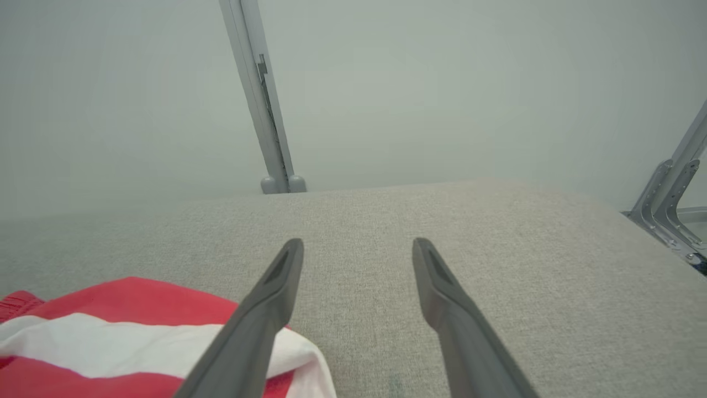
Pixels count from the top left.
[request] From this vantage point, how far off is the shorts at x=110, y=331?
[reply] 16.0 cm
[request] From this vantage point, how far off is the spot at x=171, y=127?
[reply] 61.6 cm
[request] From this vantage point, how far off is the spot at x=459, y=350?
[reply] 6.8 cm
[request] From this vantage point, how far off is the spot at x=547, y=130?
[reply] 61.7 cm
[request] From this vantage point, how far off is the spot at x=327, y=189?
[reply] 71.4 cm
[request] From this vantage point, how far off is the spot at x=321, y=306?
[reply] 20.9 cm
